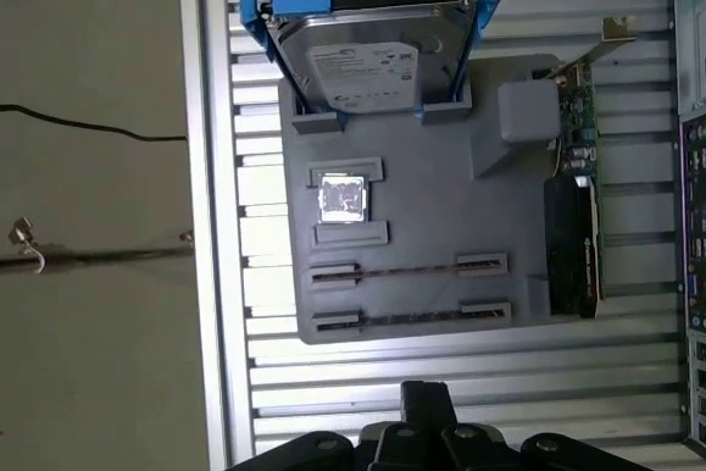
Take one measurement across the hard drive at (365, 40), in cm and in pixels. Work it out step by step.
Real span ≈ 10.8 cm
Endpoints: (265, 46), (479, 34)
Span in pixels = sqrt((479 - 265)^2 + (46 - 34)^2) = 214 px
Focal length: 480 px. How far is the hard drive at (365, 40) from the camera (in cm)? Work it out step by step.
Distance from the camera = focal length * real span / span in pixels = 480 * 10.8 / 214 = 24.2 cm
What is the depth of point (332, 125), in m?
0.343
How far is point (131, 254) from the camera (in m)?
1.170
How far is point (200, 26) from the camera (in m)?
0.372
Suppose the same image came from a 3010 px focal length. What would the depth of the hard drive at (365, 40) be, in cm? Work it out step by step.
Distance from the camera = focal length * real span / span in pixels = 3010 * 10.8 / 214 = 151.9 cm
